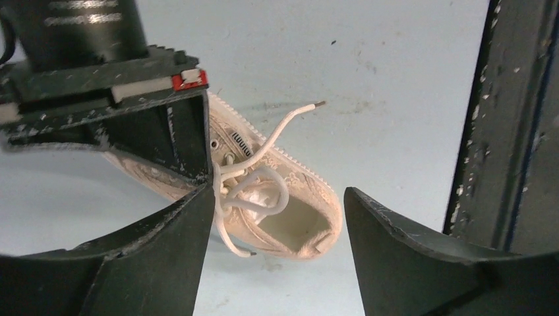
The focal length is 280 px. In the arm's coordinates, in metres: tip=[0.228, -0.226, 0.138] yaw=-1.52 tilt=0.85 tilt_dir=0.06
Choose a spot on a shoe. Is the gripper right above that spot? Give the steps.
Shoe: at (278, 207)
Spot straight below the gripper: (279, 179)
Gap right in the picture: about -0.001 m
Gap up in the picture: about -0.020 m
Picture right, in the arm's axes = (cos(yaw), sin(yaw)) = (cos(-1.52), sin(-1.52)) = (0.051, -0.999)
Picture up, in the arm's axes = (-sin(yaw), cos(yaw)) = (0.999, 0.051)
Move = gap right * picture right + gap up * picture up = -0.001 * (0.051, -0.999) + (-0.020) * (0.999, 0.051) = (-0.020, 0.000) m
Goal = tip + move = (0.228, -0.226) + (-0.020, 0.000) = (0.208, -0.226) m
Distance to move = sqrt((-0.020)^2 + 0.000^2) = 0.02000 m
Lined up (within 0.02 m)? 0.02000 >= 0.02, so no
